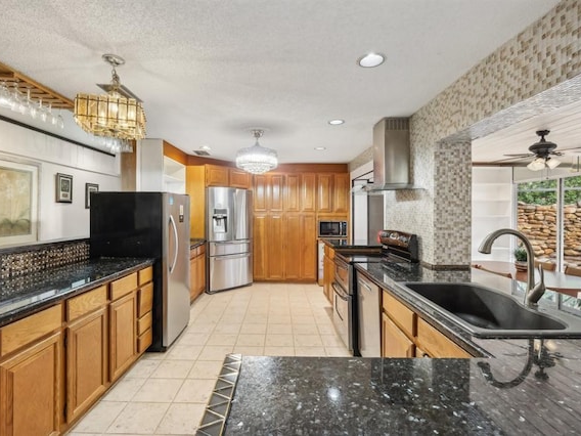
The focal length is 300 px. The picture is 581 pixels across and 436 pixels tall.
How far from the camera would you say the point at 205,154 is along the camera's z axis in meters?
4.94

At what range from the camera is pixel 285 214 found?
5.73m

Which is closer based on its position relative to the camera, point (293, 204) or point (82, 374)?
point (82, 374)

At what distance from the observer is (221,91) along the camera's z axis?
2.42 metres

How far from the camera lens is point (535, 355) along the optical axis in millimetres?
940

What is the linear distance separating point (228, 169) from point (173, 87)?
301cm

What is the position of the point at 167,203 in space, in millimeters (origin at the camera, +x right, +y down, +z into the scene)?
(-1206, -146, 2892)

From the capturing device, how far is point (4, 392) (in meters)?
1.28

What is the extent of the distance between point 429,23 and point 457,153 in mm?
1347

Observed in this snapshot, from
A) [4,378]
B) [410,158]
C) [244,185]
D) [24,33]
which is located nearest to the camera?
[4,378]

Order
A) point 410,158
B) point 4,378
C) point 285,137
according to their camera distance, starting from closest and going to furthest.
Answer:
point 4,378 < point 410,158 < point 285,137

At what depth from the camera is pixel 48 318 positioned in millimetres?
1532

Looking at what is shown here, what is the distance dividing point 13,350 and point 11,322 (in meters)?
0.14

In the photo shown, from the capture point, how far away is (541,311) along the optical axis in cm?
141

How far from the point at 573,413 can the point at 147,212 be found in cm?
299

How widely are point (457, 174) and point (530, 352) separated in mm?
1953

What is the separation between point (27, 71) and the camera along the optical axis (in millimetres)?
2034

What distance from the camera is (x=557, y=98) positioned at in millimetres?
1618

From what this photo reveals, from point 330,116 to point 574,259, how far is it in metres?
4.83

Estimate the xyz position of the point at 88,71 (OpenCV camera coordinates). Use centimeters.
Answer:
(-141, -103, 205)

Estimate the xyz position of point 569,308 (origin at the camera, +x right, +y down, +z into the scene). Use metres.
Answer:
(1.30, 0.42, 1.45)

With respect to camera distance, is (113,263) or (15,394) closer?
(15,394)

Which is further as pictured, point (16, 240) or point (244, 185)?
point (244, 185)
